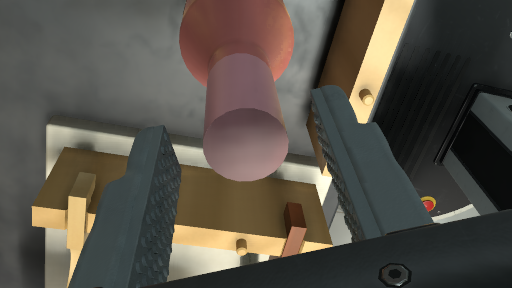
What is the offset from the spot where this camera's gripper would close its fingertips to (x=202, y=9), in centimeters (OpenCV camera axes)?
(-2.0, -5.8, 5.6)

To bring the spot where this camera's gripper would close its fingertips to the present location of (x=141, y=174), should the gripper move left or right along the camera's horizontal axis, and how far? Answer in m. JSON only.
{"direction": "left", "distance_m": 0.028}

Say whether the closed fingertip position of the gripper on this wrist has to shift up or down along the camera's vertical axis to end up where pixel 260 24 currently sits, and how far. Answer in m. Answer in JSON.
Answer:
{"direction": "up", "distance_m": 0.049}

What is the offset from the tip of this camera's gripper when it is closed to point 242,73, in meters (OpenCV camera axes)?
(0.000, -0.021, 0.006)

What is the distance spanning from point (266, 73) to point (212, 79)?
2.0 centimetres

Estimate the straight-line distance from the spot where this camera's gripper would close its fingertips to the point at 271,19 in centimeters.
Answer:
7.7

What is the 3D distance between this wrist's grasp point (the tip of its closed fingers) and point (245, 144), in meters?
0.01

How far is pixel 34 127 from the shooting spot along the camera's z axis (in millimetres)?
412

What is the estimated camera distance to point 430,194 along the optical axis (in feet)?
3.62

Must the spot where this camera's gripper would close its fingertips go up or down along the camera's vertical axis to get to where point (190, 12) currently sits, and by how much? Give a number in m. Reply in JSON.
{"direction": "up", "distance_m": 0.058}

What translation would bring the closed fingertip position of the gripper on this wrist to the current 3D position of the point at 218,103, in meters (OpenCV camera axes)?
(-0.008, -0.009, -0.009)

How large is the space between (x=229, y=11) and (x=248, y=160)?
0.09 meters

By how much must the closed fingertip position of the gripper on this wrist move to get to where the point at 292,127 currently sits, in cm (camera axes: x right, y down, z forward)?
(3.7, -1.0, 26.3)

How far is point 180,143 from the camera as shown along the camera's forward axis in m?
0.41

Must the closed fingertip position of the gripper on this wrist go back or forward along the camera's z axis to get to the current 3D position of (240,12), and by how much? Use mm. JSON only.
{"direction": "forward", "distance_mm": 48}

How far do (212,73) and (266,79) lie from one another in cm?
2.4

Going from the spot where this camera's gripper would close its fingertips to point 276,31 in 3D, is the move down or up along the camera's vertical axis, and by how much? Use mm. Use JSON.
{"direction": "up", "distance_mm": 47}

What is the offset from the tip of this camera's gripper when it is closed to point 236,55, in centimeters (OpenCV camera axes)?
(-0.3, -3.0, 2.1)

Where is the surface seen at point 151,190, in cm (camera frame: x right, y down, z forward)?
(-2.9, 1.3, 13.1)

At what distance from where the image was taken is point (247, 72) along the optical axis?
17.1 cm
